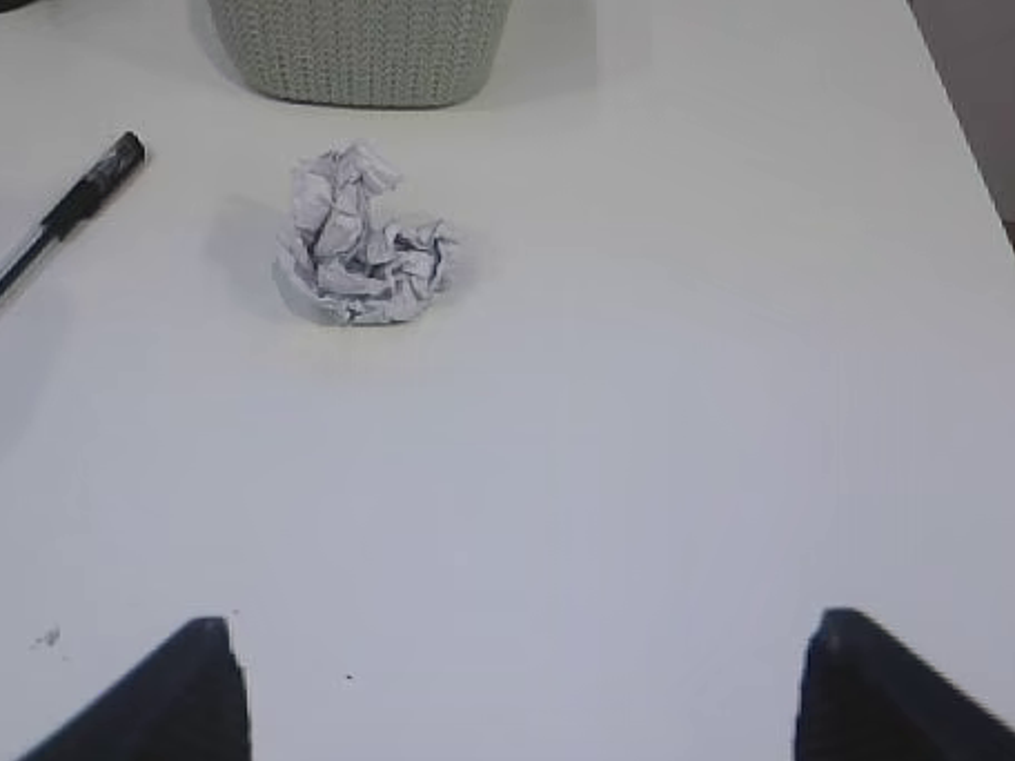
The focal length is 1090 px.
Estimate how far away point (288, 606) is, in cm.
36.2
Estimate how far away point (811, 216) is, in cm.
51.9
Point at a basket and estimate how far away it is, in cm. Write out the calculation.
Pixel: (339, 14)
Edges: (214, 16), (506, 16)
Size in pixels = 506 - 214 = 292 px
Actual size ≈ 13.2 cm
Depth = focal length × actual size / size in pixels = 1090 × 13.2 / 292 = 49.3 cm
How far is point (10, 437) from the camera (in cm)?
39.2
